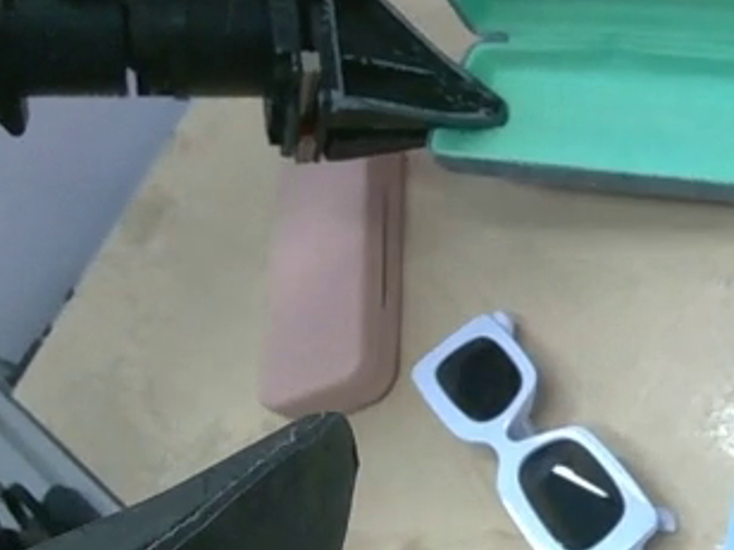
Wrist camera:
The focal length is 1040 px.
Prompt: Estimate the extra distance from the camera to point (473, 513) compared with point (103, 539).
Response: ~34.9 centimetres

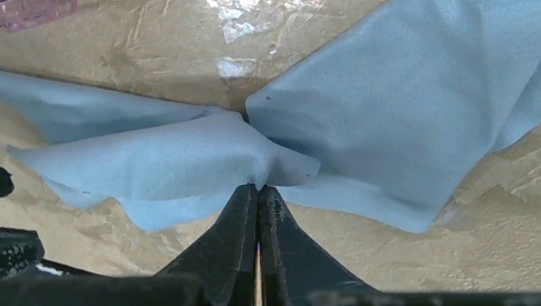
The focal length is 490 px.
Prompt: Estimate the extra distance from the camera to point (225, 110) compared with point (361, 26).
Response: ~3.4 centimetres

